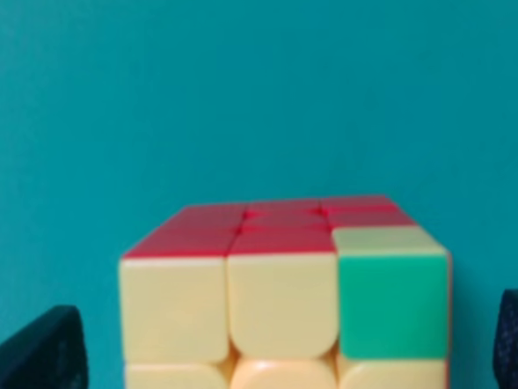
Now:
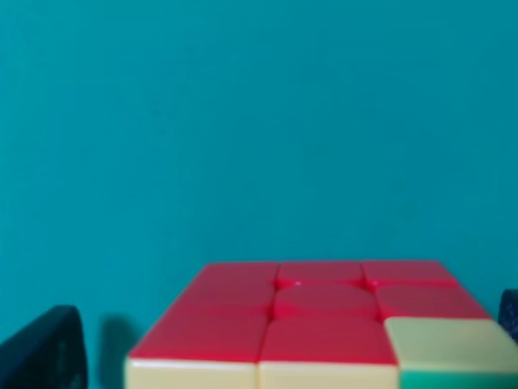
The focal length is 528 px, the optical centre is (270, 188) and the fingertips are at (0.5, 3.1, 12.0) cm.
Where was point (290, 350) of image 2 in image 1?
[252, 249]
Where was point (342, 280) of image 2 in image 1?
[301, 210]
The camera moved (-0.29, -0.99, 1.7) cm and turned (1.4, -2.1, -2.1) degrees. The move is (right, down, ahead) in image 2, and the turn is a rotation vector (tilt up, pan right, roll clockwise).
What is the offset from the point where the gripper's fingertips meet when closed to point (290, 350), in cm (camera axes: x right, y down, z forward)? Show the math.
In image 1: (252, 249)
Lens distortion: small
Without the rotation = (252, 249) rotated by (-1.4, 2.1, 2.1) degrees = (269, 262)
Disparity in y = 262 − 350 = -88 px
Pixels from centre = 262 − 188 = 74 px
Depth = (focal length × move down − pixels from centre × move ahead) ÷ disparity = (528 × (-0.99) − 74 × 1.7) ÷ (-88) = (-522.72 − 125.8) ÷ (-88) = -648.52 ÷ (-88) = 7.4 cm
Right of the camera = (x − centre x) × depth ÷ focal length = (290 − 270) × 7.4 ÷ 528 = 0.3 cm
Down from the camera = (y − centre y) × depth ÷ focal length = (350 − 188) × 7.4 ÷ 528 = 2.3 cm
Offset = (right, down, depth) − fingertips = (0.3, 2.3, 7.4) − (0.5, 3.1, 12.0) = (-0.2, -0.8, -4.6) cm
If I closed now, would that point be between the fingertips? no
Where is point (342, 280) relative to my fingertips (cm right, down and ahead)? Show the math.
In image 1: (301, 210)
Lens distortion: small
Without the rotation = (301, 210) rotated by (-1.4, 2.1, 2.1) degrees = (319, 225)
Disparity in y = 225 − 280 = -55 px
Pixels from centre = 225 − 188 = 37 px
Depth = (focal length × move down − pixels from centre × move ahead) ÷ disparity = (528 × (-0.99) − 37 × 1.7) ÷ (-55) = (-522.72 − 62.9) ÷ (-55) = -585.62 ÷ (-55) = 10.6 cm
Right of the camera = (x − centre x) × depth ÷ focal length = (342 − 270) × 10.6 ÷ 528 = 1.4 cm
Down from the camera = (y − centre y) × depth ÷ focal length = (280 − 188) × 10.6 ÷ 528 = 1.8 cm
Offset = (right, down, depth) − fingertips = (1.4, 1.8, 10.6) − (0.5, 3.1, 12.0) = (0.9, -1.3, -1.4) cm
If I closed now, would that point be between the fingertips? maybe
